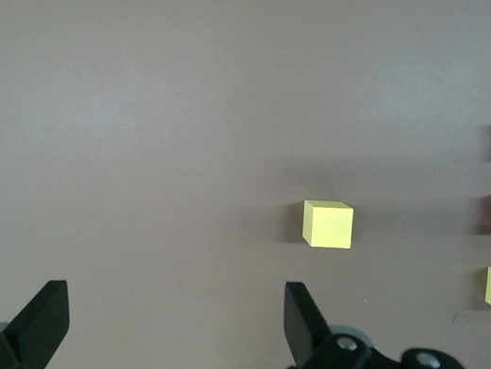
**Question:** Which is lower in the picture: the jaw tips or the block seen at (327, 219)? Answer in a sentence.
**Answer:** The jaw tips are lower in the picture.

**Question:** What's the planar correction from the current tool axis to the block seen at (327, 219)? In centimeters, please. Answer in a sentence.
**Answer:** Move 20.5 centimetres right and 5.7 centimetres down.

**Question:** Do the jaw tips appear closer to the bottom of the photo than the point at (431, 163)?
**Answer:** Yes.

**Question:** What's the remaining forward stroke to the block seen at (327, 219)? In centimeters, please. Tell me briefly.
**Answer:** 39.3 centimetres more.

